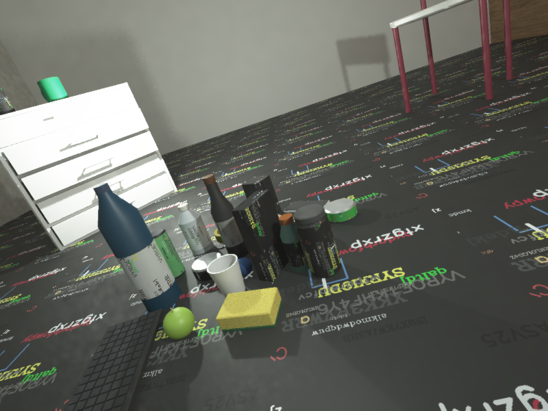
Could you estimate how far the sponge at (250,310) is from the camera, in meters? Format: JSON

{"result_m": 0.573}

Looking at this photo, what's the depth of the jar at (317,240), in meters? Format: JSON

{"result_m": 0.607}

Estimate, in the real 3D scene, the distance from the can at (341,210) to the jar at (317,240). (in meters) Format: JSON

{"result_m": 0.242}

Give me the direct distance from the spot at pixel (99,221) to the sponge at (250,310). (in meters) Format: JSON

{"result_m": 0.369}

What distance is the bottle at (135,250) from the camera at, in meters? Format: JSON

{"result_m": 0.678}

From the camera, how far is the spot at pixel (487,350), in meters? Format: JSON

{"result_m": 0.405}

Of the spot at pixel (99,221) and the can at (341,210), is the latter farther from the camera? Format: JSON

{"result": true}

